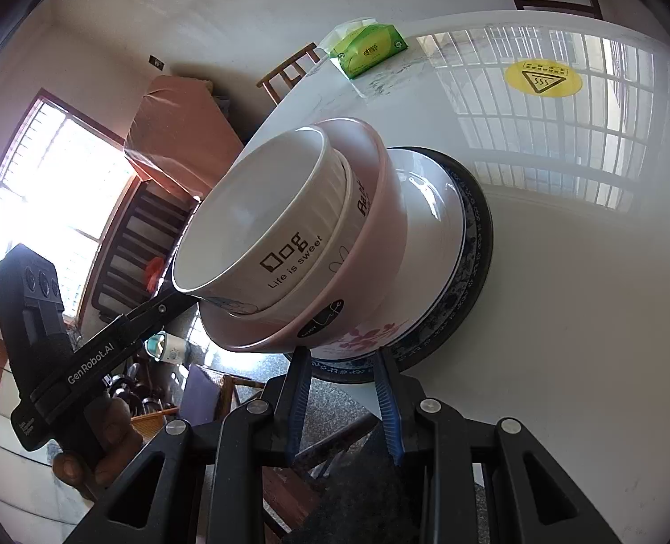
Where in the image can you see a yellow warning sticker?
(542, 80)

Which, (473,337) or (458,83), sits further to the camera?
(458,83)

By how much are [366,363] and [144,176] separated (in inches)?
108.49

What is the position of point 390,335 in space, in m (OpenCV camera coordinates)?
(0.029, 0.033, 0.138)

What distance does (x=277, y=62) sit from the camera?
4.370ft

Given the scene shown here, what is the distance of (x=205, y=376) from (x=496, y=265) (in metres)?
1.053

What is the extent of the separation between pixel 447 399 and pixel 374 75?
468mm

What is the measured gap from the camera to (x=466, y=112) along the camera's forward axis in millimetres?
224

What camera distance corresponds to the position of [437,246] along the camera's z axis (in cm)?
14.8

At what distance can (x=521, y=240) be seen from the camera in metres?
0.152

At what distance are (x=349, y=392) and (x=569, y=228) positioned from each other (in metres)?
0.194

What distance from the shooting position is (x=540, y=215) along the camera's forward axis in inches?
5.82

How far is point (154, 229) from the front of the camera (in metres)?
2.319

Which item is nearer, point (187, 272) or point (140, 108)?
point (187, 272)

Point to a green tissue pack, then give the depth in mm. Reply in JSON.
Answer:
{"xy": [368, 49], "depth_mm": 359}

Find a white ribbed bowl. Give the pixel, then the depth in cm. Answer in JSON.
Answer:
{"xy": [252, 213], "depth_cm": 17.5}

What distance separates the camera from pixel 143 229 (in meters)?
2.247

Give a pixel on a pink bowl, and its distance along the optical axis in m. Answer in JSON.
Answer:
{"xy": [386, 196], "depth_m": 0.104}

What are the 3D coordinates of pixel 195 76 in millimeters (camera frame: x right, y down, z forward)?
(-1192, -1684, 1676)

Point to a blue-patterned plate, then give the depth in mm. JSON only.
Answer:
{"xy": [475, 231], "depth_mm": 138}

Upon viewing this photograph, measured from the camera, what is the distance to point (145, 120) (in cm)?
159.8

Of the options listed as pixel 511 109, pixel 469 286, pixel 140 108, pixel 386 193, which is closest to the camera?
pixel 386 193
